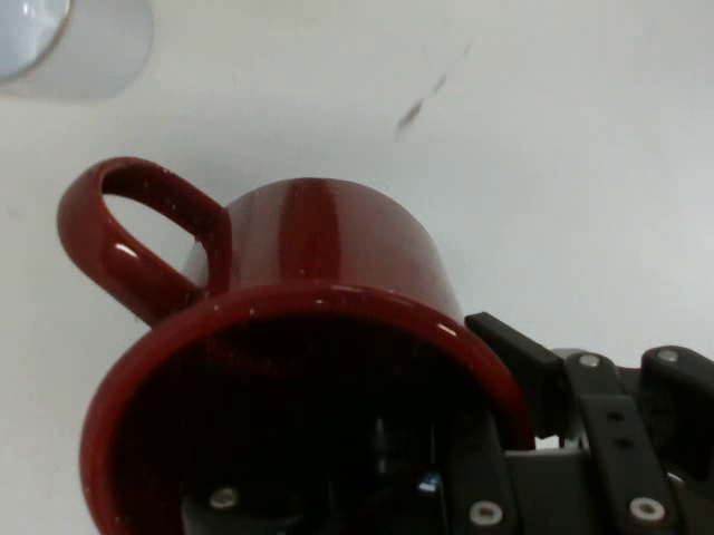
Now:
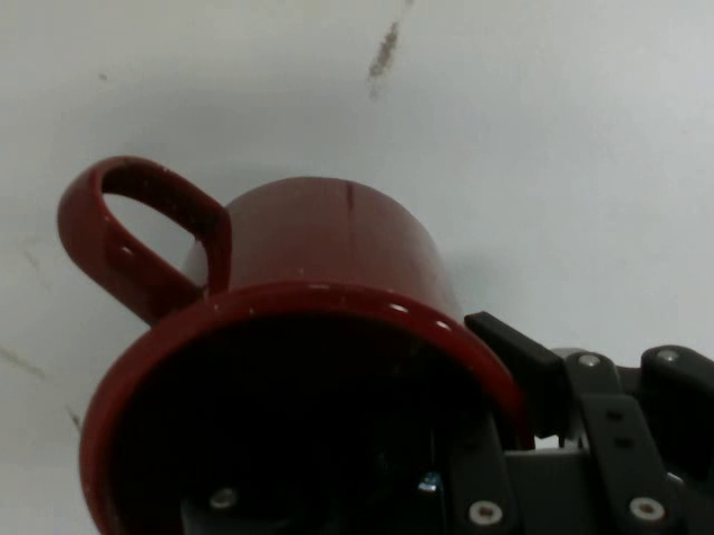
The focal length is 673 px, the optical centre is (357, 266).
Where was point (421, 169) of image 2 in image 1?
[416, 196]
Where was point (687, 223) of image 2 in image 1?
[570, 279]
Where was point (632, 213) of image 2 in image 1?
[537, 263]
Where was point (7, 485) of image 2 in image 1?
[86, 321]
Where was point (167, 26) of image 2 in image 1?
[293, 66]
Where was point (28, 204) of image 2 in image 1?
[171, 145]
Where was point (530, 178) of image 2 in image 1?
[481, 222]
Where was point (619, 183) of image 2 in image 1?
[535, 241]
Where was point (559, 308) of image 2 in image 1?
[477, 310]
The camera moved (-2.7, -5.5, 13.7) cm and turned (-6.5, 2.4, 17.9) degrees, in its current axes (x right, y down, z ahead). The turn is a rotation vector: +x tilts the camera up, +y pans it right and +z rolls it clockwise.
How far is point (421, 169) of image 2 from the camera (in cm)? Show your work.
Match in image 1: (416, 196)
Lens distortion: small
Without the rotation = (416, 196) rotated by (6.5, -2.4, -17.9) degrees = (352, 108)
Disparity in x = 352 − 421 = -69 px
Pixels from centre = 352 − 357 = -5 px
Depth = (focal length × move right − pixels from centre × move ahead) / disparity = (673 × (-2.7) − (-5) × 13.7) / (-69) = (-1817.1 − (-68.5)) / (-69) = -1748.6 / (-69) = 25.3 cm
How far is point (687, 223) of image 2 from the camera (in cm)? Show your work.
Match in image 1: (570, 279)
Lens distortion: small
Without the rotation = (570, 279) rotated by (6.5, -2.4, -17.9) degrees = (524, 142)
Disparity in x = 524 − 687 = -163 px
Pixels from centre = 524 − 357 = 167 px
Depth = (focal length × move right − pixels from centre × move ahead) / disparity = (673 × (-2.7) − 167 × 13.7) / (-163) = (-1817.1 − 2287.9) / (-163) = -4105 / (-163) = 25.2 cm
